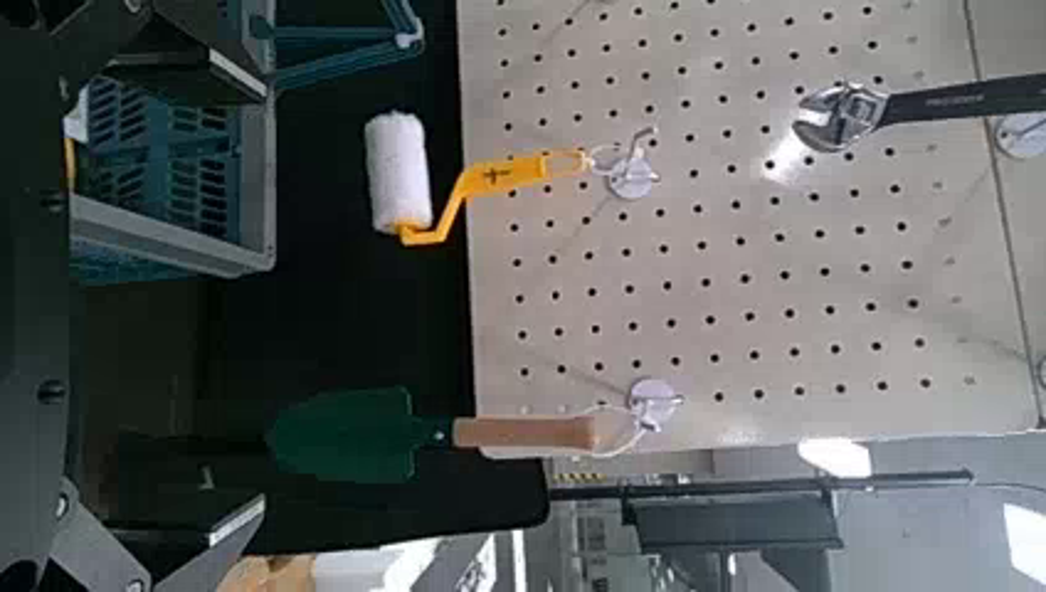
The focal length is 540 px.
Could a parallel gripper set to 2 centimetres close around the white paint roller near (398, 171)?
No

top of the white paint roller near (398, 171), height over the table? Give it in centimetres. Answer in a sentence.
Its top is 8.3 centimetres up.

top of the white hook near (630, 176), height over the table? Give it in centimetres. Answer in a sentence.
Its top is 6.5 centimetres up.

